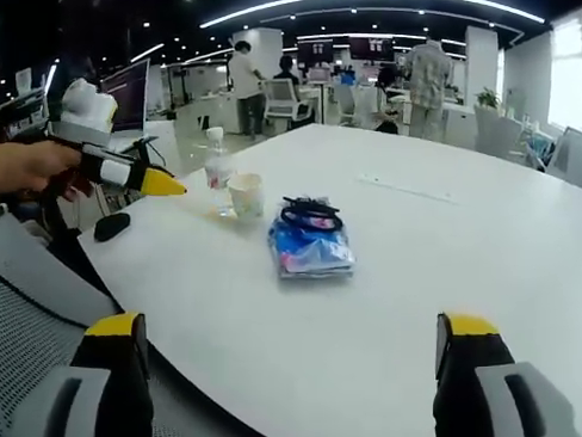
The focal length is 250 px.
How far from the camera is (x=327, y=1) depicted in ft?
11.85

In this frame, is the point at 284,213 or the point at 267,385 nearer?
the point at 267,385

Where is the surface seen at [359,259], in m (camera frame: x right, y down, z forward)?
(0.107, 0.065, 0.383)

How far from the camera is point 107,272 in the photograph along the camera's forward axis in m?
0.36

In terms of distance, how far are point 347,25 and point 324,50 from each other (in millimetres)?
2692

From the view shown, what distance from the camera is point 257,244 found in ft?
1.41

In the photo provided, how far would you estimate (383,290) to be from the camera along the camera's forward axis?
12.71 inches

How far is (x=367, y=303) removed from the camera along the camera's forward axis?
307mm

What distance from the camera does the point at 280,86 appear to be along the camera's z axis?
9.358 feet

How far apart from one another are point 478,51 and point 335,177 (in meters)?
5.49

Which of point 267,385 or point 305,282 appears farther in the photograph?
point 305,282

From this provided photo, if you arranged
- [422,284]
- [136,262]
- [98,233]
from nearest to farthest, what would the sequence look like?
1. [422,284]
2. [136,262]
3. [98,233]

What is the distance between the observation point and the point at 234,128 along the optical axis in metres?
4.36

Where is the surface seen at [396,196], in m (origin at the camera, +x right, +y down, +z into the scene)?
(0.245, -0.050, 0.551)

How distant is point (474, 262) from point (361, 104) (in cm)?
292.1

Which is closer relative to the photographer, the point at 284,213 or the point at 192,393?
the point at 192,393

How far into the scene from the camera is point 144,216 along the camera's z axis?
1.721 ft

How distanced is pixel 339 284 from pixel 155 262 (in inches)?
12.08

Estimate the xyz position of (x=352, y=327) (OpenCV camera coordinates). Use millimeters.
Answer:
(74, 132, 278)

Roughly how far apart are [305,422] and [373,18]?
6346 mm

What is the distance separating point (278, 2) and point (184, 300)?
5130 millimetres

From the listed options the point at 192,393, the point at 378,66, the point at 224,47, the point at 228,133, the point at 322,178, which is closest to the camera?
the point at 192,393

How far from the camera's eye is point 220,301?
32.2 cm
